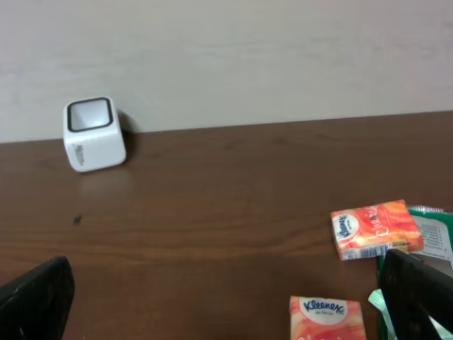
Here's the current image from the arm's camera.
**Question:** Which one is less far from the gripper tips: the small white box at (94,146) or the orange tissue pack at (376,228)?
**Answer:** the orange tissue pack

